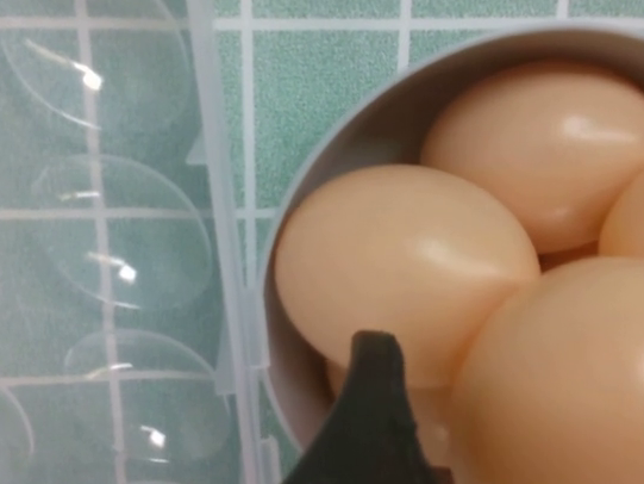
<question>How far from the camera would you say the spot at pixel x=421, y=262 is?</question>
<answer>approx. 0.132 m</answer>
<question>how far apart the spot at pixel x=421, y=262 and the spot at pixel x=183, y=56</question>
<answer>approx. 0.082 m</answer>
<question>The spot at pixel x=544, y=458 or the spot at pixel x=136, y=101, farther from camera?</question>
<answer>the spot at pixel x=136, y=101</answer>
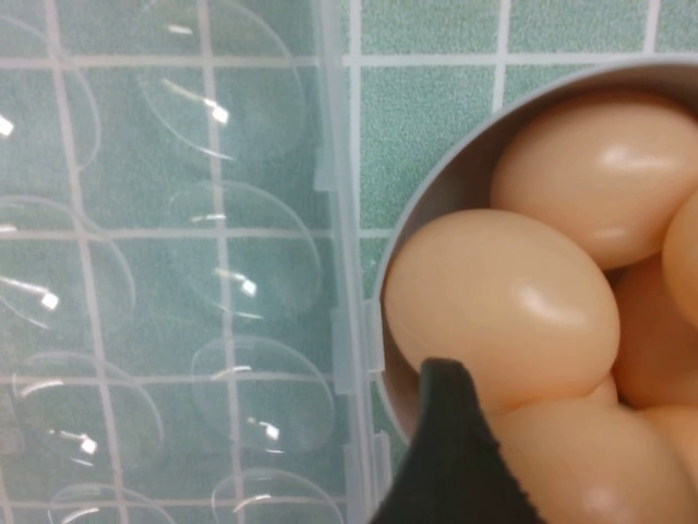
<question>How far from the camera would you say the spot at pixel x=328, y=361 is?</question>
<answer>approx. 0.203 m</answer>
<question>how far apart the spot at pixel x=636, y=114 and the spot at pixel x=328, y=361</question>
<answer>approx. 0.109 m</answer>
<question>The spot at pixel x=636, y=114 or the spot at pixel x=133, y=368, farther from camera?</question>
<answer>the spot at pixel x=133, y=368</answer>
